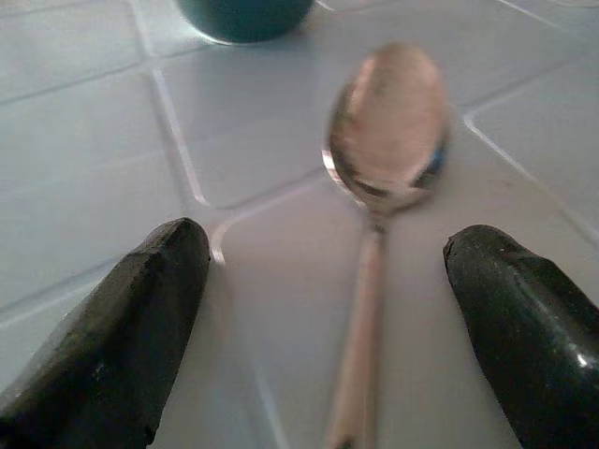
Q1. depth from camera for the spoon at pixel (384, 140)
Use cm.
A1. 12.1 centimeters

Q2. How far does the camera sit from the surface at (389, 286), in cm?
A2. 10.0 centimeters

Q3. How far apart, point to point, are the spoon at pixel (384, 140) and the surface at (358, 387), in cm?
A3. 7.4 centimeters

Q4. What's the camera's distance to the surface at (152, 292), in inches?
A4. 2.7 inches

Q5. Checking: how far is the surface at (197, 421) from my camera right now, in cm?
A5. 7.9 centimeters

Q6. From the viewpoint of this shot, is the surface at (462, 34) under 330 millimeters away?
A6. yes

